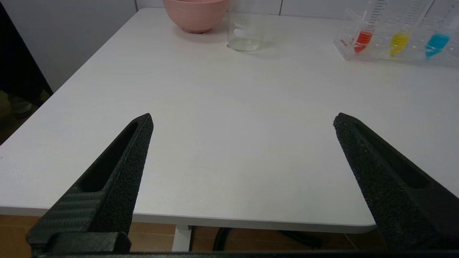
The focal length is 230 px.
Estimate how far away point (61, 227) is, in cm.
6.2
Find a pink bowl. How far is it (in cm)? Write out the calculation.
Position in the image: (196, 14)
Edges: (169, 16), (223, 16)
Apparent size = 223 - 169 = 54 px
Actual size ≈ 11.8 cm
Depth = focal length × actual size / apparent size = 230 × 11.8 / 54 = 50.3 cm
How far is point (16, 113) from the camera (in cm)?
129.2
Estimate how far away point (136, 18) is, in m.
0.570
